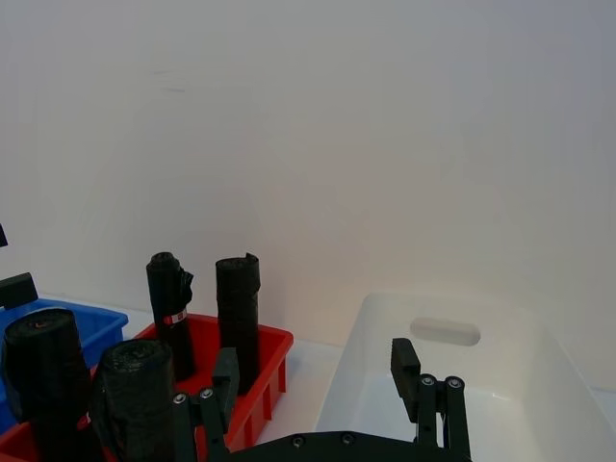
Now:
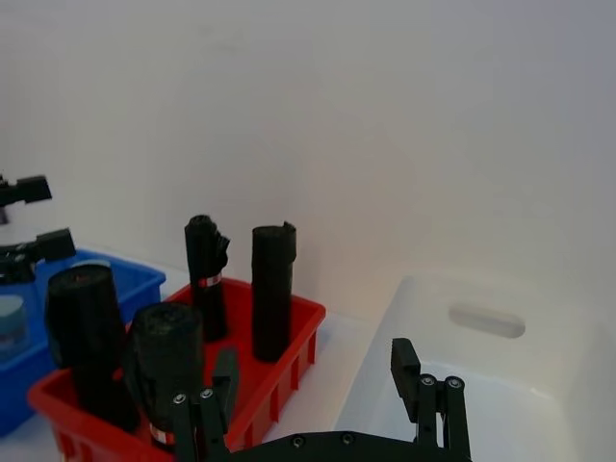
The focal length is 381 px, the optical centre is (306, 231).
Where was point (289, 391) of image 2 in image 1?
[262, 421]
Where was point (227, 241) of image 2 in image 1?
[191, 276]
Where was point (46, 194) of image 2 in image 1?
[3, 242]
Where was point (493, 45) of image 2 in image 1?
[425, 81]
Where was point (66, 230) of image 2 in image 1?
[27, 274]
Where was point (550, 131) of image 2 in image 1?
[481, 154]
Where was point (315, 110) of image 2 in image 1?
[269, 144]
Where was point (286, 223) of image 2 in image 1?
[248, 254]
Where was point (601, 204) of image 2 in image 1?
[531, 216]
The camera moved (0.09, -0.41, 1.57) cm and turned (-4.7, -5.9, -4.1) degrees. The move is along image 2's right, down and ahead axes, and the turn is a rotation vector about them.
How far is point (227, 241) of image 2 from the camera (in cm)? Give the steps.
In image 1: (191, 276)
Lens distortion: small
Corrected for the turn = (191, 276) rotated by (4.7, 5.9, 4.1) degrees = (231, 237)
Parallax in x = 231 - 227 = 4 px, too small to triangulate
Depth by eye: about 43.7 cm
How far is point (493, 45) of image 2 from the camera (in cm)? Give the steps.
In image 1: (425, 81)
Lens distortion: small
Corrected for the turn = (425, 81) rotated by (4.7, 5.9, 4.1) degrees = (488, 48)
Parallax in x = 488 - 493 = -5 px, too small to triangulate
Depth by eye: about 37.3 cm
